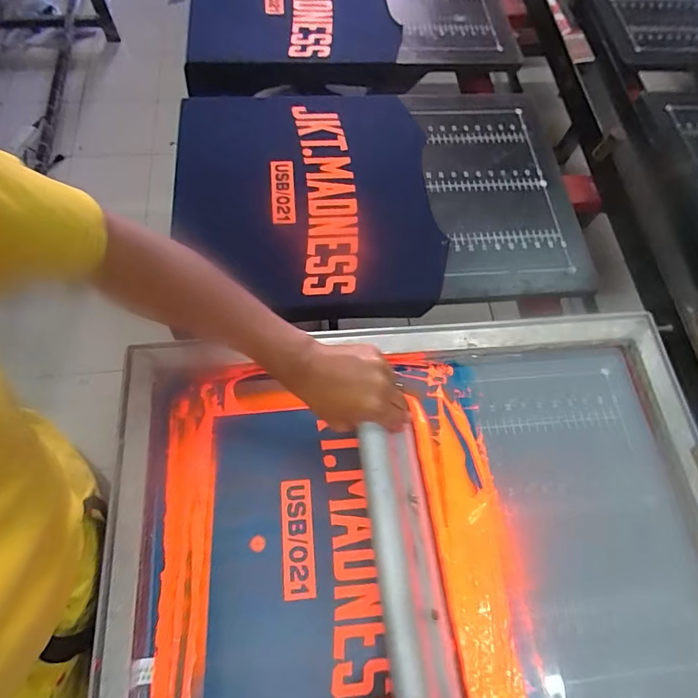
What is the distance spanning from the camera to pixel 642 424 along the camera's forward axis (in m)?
0.538

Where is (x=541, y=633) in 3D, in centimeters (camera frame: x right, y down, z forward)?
(19.7, 29.0, 45.2)

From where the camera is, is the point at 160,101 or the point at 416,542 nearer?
the point at 416,542

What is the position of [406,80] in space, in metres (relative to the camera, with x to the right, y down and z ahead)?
(0.099, -0.463, 0.765)

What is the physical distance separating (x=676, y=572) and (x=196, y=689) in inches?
19.77

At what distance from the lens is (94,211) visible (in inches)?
14.47

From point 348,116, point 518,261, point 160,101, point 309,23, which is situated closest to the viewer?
point 518,261

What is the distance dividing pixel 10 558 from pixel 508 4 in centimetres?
113.3

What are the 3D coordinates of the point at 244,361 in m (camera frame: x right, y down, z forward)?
(-0.127, 0.015, 0.542)

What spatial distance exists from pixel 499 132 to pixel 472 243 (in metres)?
0.230

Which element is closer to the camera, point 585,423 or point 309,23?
point 585,423

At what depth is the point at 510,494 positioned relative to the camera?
20.04 inches

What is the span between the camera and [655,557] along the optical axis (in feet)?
1.570

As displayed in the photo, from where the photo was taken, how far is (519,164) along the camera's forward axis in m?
0.700

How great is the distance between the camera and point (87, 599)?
1.422 ft

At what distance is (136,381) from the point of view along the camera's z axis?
513mm

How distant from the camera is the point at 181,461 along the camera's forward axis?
501 millimetres

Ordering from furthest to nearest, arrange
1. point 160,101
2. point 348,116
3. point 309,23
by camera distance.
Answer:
point 160,101 → point 309,23 → point 348,116

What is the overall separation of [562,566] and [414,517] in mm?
183

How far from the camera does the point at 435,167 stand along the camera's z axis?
682mm

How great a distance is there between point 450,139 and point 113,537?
71.2 centimetres

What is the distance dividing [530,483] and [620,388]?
0.569ft

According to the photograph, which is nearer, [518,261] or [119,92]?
[518,261]
